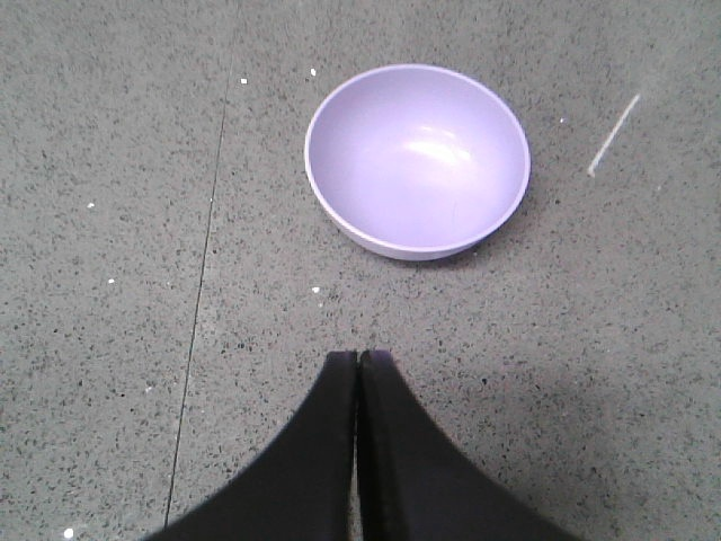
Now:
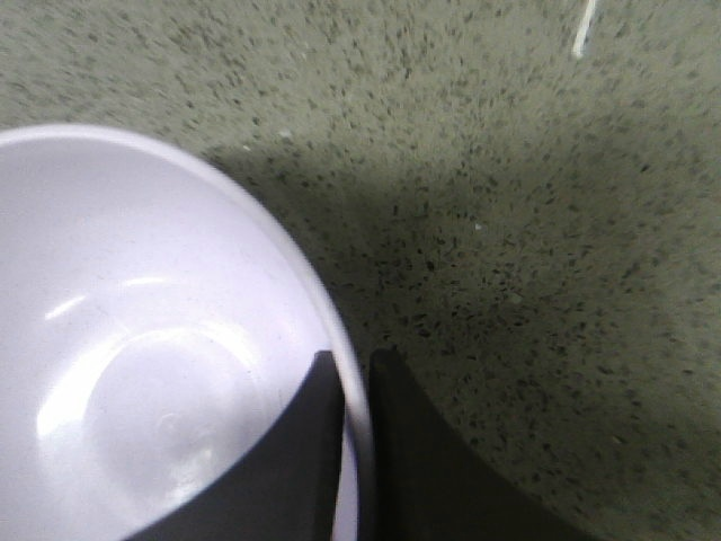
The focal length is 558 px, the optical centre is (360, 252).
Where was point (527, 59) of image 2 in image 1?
[583, 115]
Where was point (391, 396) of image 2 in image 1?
on the gripper
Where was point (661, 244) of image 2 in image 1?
[622, 197]
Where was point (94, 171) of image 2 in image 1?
[434, 87]
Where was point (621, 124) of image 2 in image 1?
[616, 150]
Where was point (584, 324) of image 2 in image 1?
[583, 217]
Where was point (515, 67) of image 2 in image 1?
[577, 116]
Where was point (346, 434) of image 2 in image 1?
on the gripper
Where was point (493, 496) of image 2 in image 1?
on the gripper
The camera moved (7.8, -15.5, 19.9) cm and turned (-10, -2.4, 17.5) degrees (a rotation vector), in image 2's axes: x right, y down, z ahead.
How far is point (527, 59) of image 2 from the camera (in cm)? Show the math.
In image 1: (583, 115)
Lens distortion: small
Without the rotation = (583, 115) rotated by (10, 2.4, -17.5) degrees = (555, -68)
Disparity in y = -68 − 59 = -127 px
Pixels from centre = -68 − 252 = -320 px
Depth = (focal length × move down − pixels from centre × move ahead) ÷ disparity = (558 × (-15.5) − (-320) × 19.9) ÷ (-127) = (-8649 − (-6368)) ÷ (-127) = -2281 ÷ (-127) = 18.0 cm
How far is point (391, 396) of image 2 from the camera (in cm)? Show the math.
In image 1: it moves with the camera, so can't triangulate
Estimated depth ≈ 9.5 cm
